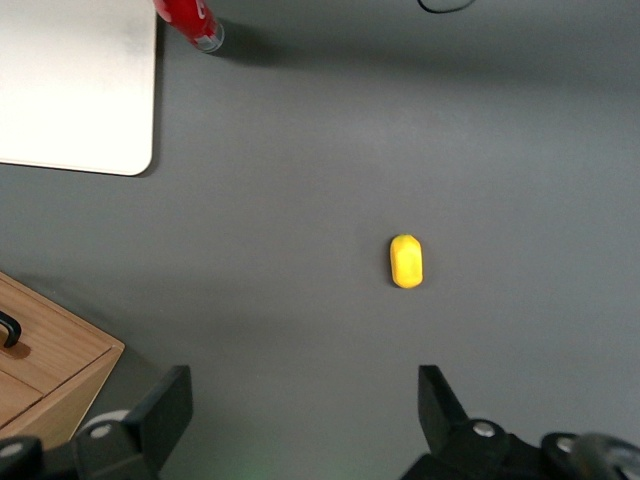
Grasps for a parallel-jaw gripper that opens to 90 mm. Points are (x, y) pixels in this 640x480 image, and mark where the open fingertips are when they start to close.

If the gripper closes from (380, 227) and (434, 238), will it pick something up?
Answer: No

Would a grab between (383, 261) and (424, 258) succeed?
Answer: Yes

